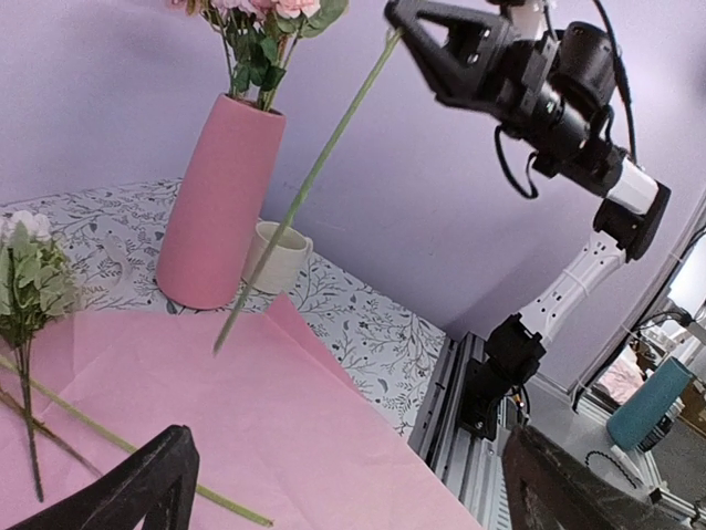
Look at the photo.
- From the camera's point of view, how much farther is the spot at pixel (463, 434) than the spot at pixel (608, 158) (mm)?
- 204 mm.
- The spot at pixel (122, 219) — depth (mm)?
- 573 mm.
- Judging from the image, how far is the spot at pixel (122, 219) from the spot at pixel (587, 44) (mm)?
- 697 mm.
- How far is it from the spot at pixel (608, 158) over to the spot at pixel (542, 413) (mm)?
- 516 mm.
